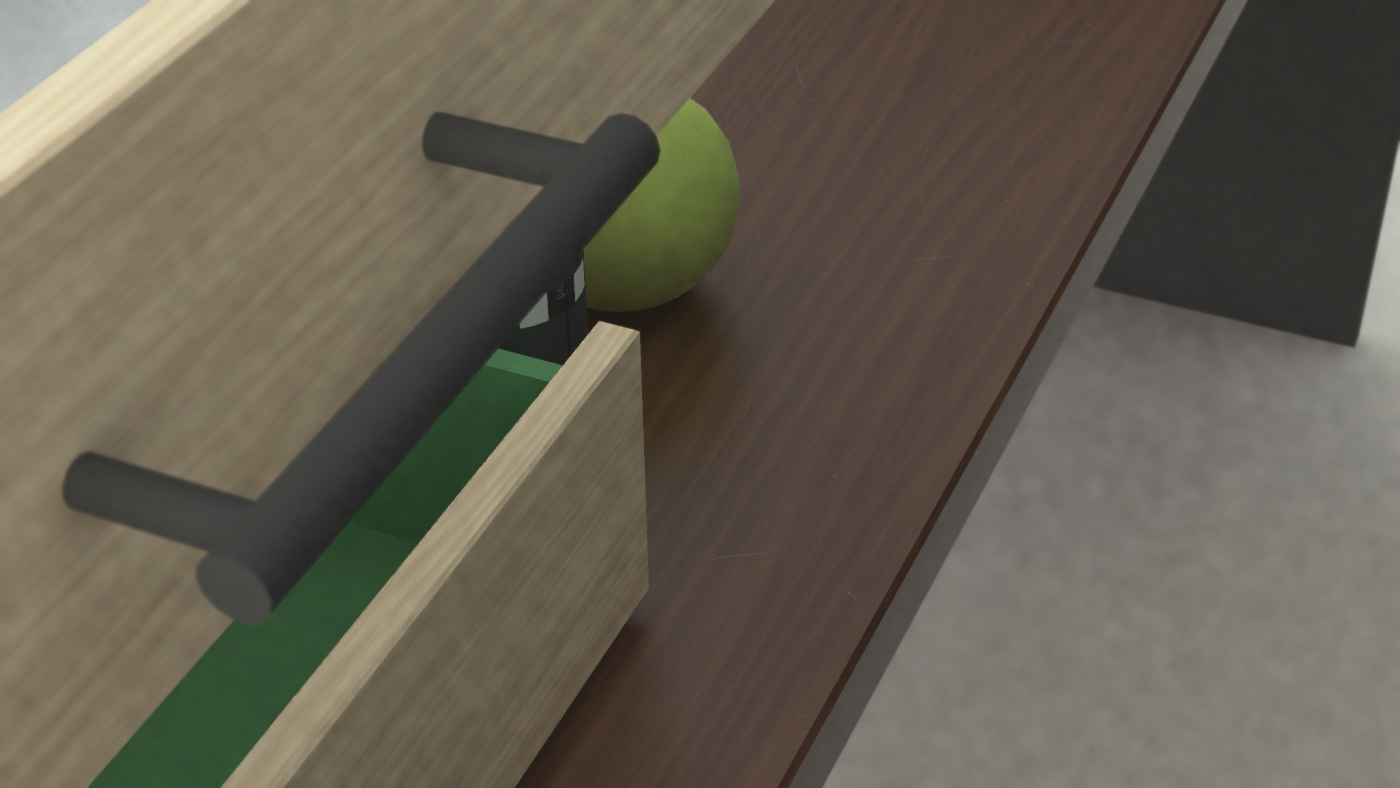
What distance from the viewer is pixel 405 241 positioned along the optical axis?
14.13 inches

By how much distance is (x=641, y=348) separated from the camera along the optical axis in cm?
74.6

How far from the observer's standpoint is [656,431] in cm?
71.0

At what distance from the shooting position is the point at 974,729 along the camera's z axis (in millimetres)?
1647

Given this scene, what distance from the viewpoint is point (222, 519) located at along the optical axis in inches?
11.03

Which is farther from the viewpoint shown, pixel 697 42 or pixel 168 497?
pixel 697 42

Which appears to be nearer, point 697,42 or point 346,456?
point 346,456

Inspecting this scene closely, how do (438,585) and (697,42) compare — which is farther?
(438,585)

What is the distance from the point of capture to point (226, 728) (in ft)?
1.96

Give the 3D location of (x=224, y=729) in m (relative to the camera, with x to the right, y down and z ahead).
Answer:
(-0.127, 0.090, 0.597)

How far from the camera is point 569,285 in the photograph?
642 mm

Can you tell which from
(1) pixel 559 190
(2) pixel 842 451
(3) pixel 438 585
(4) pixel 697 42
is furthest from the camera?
(2) pixel 842 451

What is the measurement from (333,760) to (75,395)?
0.683 ft

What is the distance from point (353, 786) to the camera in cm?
49.1

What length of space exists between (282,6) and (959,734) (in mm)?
1392

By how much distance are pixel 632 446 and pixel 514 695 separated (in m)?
0.08

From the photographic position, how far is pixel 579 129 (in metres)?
0.41

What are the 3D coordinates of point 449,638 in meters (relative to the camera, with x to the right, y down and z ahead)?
(-0.058, 0.057, 0.520)

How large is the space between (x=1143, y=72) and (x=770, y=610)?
0.35 metres

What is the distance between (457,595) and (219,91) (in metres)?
0.24

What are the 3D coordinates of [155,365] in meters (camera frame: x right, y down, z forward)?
(-0.073, -0.004, 0.301)

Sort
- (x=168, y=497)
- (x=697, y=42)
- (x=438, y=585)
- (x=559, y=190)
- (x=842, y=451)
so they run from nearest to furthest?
(x=168, y=497), (x=559, y=190), (x=697, y=42), (x=438, y=585), (x=842, y=451)

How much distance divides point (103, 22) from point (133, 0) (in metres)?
0.01
